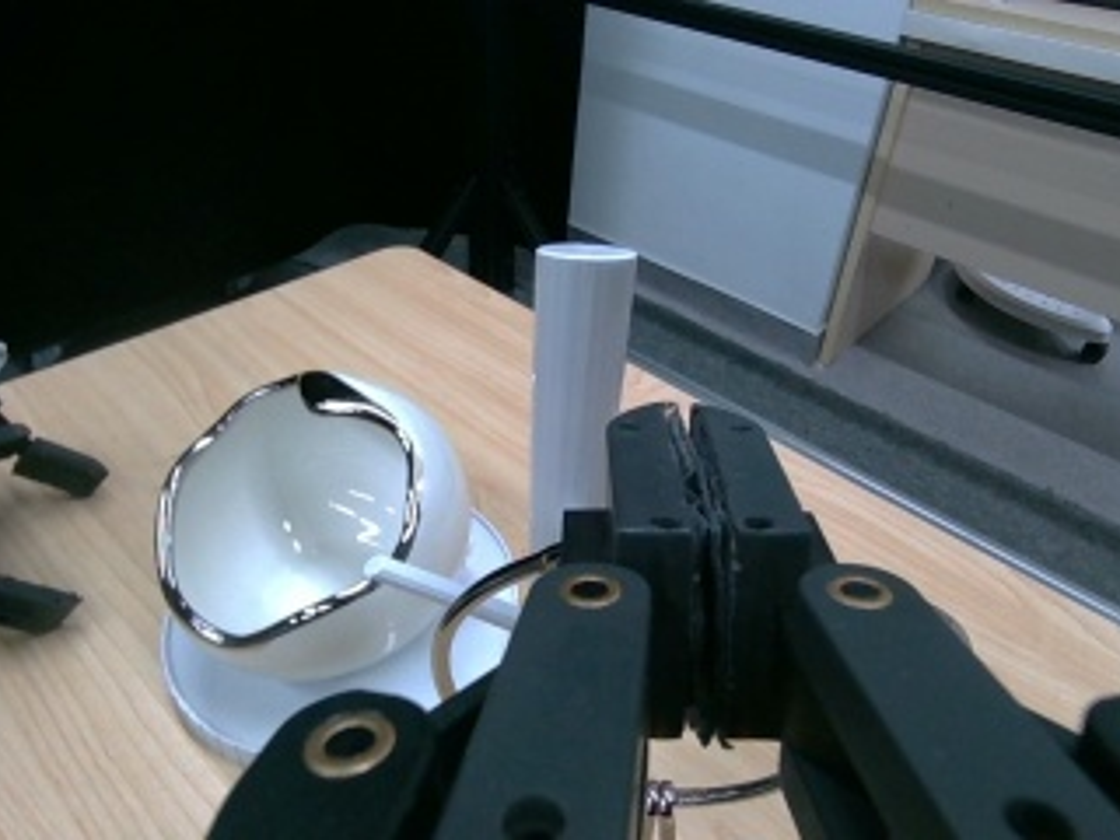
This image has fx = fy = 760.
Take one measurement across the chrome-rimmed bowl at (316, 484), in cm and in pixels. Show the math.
Real size ≈ 12.2 cm
Edges: (245, 667), (377, 385)
Apparent size = sqrt((377 - 245)^2 + (667 - 385)^2) = 311 px
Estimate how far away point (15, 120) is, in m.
0.999
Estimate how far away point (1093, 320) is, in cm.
176.5
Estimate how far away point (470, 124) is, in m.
1.588
